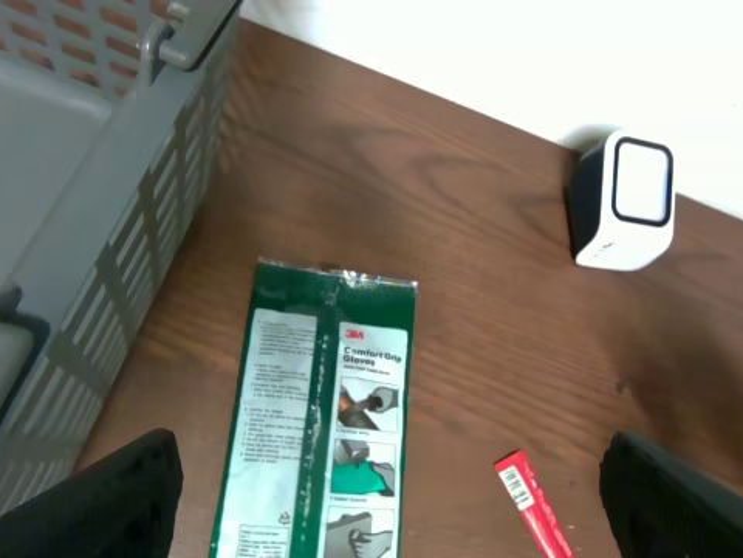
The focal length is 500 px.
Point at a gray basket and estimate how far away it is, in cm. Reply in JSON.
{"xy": [59, 93], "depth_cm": 41.8}
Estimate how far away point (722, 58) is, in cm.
45.2
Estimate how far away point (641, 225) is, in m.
0.493
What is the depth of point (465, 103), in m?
0.568
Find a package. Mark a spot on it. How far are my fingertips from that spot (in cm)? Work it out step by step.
Where the fingertips would meet: at (383, 458), depth ≈ 9.5 cm
Package: at (310, 498), depth ≈ 37.8 cm
Ahead = object depth − fingertip depth = 37.8 − 9.5 = 28.3 cm
Right of the fingertips ≈ -5.8 cm
Down from the fingertips ≈ 13.1 cm
Total distance = √(ahead² + right² + down²) = √(28.3² + (-5.8)² + 13.1²) = 31.7 cm
